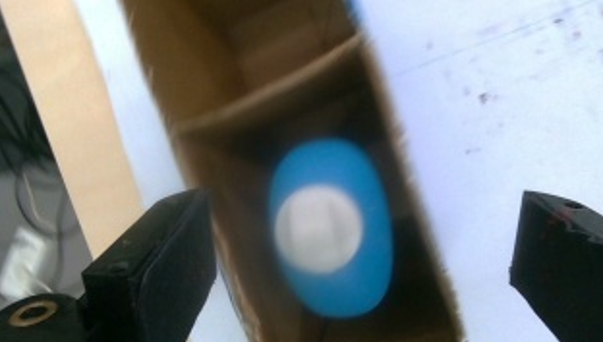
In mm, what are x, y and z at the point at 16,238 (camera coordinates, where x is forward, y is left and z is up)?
(1294, 859, -205)

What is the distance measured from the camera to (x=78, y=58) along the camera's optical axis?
1.385 feet

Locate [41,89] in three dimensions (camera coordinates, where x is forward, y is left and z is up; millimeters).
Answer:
(437, 262, 82)

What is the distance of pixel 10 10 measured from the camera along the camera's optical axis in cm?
44.5

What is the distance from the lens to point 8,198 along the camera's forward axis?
128.7 cm

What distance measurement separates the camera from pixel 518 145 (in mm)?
317

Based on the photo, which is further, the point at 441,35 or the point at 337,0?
the point at 337,0

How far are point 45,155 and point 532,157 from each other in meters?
1.300

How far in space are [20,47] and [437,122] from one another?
0.419 meters

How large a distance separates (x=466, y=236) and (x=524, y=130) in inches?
3.70

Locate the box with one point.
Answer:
(298,147)

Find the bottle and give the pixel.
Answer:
(331, 225)

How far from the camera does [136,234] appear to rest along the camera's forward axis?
0.077m

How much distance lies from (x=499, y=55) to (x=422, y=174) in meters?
0.109

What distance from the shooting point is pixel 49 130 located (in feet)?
1.432

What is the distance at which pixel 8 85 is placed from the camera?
1.238 meters

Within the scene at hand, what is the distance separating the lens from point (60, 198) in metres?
1.251

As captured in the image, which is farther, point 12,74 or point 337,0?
point 12,74
